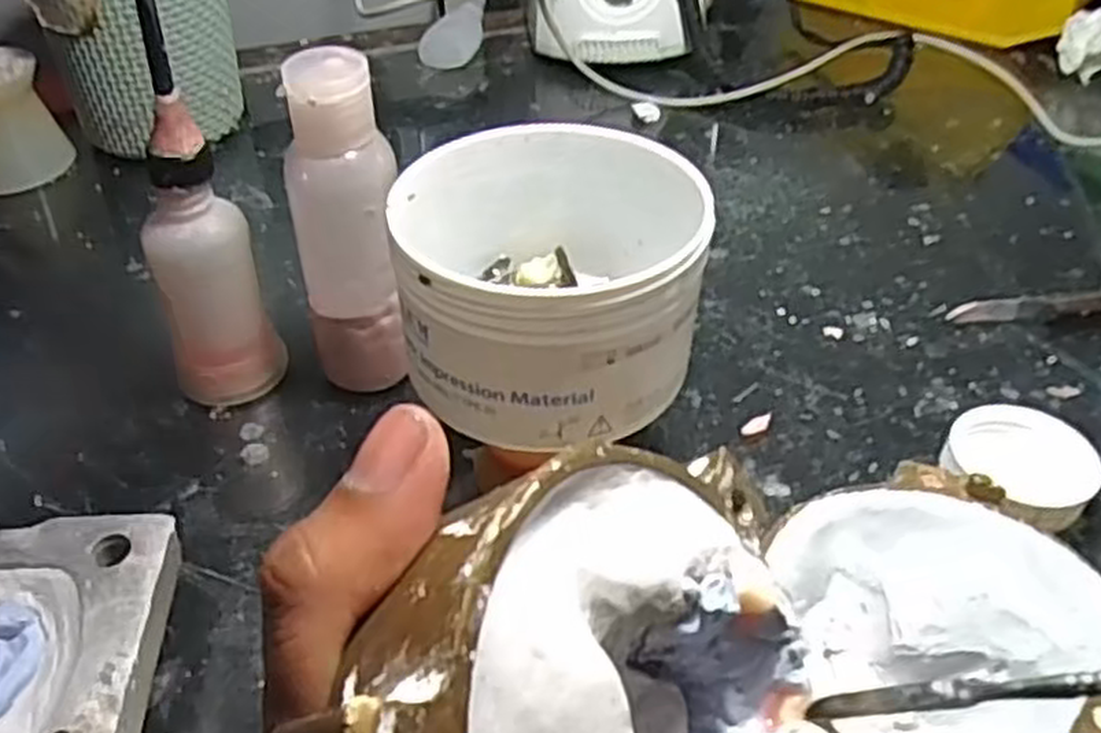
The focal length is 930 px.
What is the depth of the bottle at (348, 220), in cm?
32.7
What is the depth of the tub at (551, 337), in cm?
28.5
